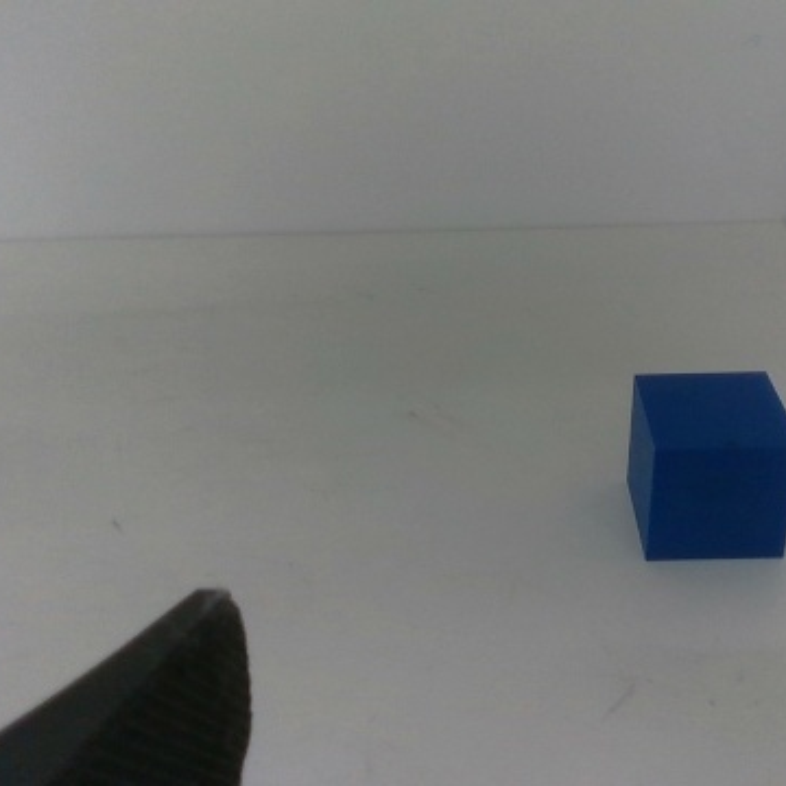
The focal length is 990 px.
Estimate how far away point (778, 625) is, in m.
0.336
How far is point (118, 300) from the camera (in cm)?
55.3
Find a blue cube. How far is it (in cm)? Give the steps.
Position in the image: (717, 444)
Edge pixels: (712, 375), (715, 558)
Size in pixels = sqrt((715 - 712)^2 + (558 - 375)^2) = 183 px
Physical size ≈ 6.8 cm
Distance = focal length * physical size / size in pixels = 990 * 6.8 / 183 = 36.8 cm
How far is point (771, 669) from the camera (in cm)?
32.0
